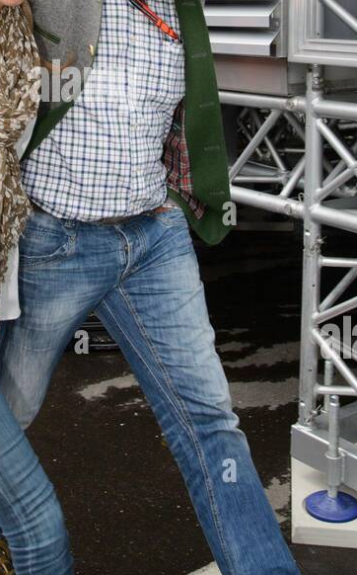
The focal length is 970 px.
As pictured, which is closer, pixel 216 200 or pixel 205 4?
pixel 216 200

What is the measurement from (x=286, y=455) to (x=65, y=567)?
2.19 meters

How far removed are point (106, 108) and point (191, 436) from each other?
2.90ft

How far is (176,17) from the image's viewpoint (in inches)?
102

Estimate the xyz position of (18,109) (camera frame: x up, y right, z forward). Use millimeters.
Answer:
(407, -368, 2176)

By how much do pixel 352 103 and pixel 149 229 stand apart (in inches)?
49.3

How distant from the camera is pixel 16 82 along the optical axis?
7.18 ft

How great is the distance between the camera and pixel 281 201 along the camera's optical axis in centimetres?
397

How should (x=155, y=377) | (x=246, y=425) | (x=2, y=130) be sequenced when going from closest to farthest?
(x=2, y=130), (x=155, y=377), (x=246, y=425)

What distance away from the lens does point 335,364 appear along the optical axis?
3681 millimetres

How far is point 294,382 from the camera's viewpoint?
5.08 metres

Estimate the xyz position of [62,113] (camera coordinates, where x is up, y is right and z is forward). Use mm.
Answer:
(443, -295, 2430)

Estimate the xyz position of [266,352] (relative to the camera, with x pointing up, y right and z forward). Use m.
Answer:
(-0.34, 0.48, 5.53)

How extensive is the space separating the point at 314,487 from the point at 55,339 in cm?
165

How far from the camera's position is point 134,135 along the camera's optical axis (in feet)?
8.19

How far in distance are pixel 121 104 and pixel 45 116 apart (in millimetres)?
202

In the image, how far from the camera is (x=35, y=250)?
251 cm

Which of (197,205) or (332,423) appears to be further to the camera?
(332,423)

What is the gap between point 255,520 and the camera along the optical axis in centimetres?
264

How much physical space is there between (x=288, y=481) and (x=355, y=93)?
5.08 ft

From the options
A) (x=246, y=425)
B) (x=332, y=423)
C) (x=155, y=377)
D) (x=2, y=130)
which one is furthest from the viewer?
(x=246, y=425)

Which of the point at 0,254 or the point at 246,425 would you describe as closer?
the point at 0,254

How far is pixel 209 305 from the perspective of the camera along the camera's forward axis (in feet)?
20.8
